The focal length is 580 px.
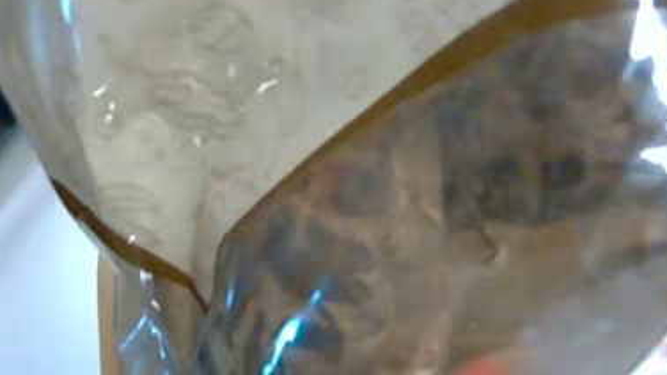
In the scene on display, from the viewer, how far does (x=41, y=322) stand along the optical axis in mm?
463

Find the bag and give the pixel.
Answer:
[424, 194]

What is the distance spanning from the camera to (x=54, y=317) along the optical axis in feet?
1.529

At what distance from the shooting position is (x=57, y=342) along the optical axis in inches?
18.61

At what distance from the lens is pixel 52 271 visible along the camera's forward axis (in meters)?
0.458
